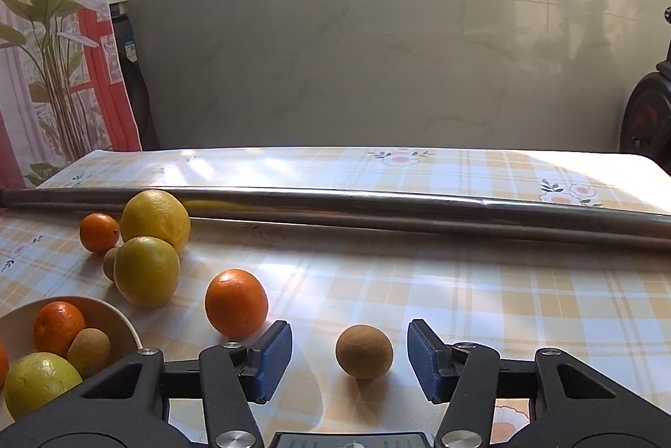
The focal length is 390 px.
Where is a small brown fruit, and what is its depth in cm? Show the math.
Location: (362, 348)
Endpoints: (335, 351), (392, 351)
Size in the image = 392 - 335 = 57 px
Actual size: about 2.7 cm
Depth = focal length * actual size / size in the image = 390 * 2.7 / 57 = 18.5 cm
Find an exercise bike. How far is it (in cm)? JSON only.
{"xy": [669, 122], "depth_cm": 69.9}
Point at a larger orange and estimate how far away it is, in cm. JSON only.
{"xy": [59, 320], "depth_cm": 17.8}
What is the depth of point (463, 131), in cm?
133.5
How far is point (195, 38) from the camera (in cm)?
137.5
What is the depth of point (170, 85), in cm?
152.4
